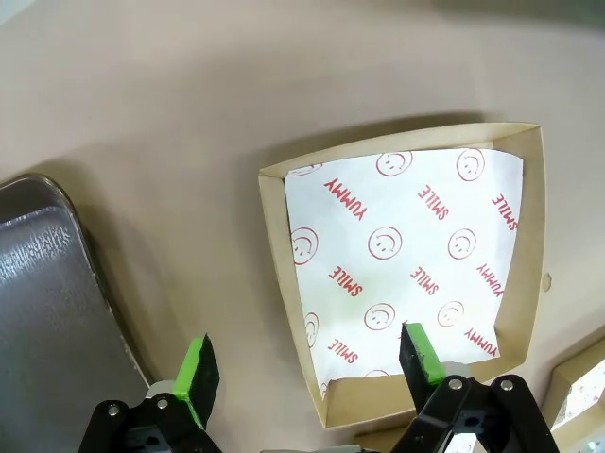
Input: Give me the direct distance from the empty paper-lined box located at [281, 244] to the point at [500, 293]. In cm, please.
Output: 13.9
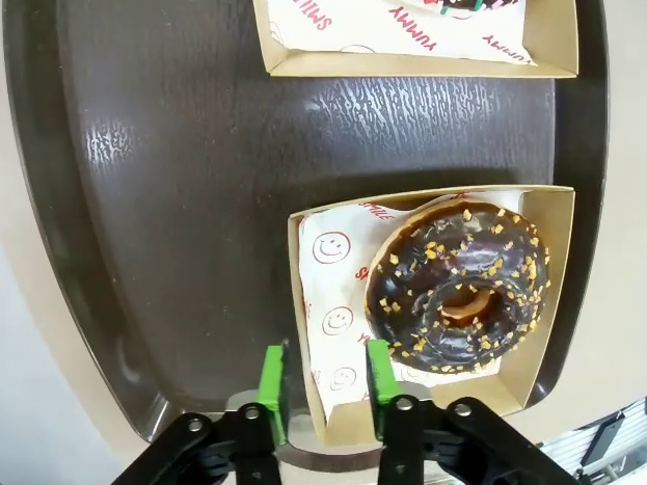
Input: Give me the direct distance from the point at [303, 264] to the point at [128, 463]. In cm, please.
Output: 27.5
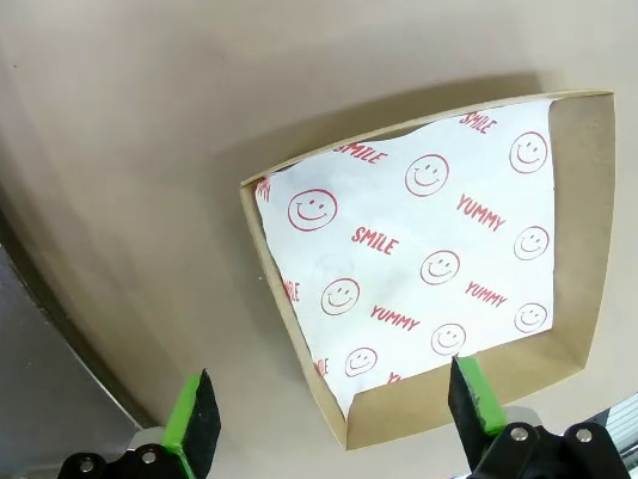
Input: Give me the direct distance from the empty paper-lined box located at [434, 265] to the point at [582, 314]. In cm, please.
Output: 8.2
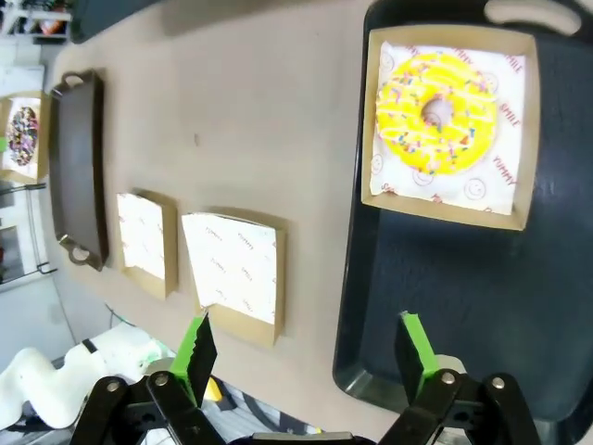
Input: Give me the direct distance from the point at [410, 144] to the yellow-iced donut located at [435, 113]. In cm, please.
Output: 3.0
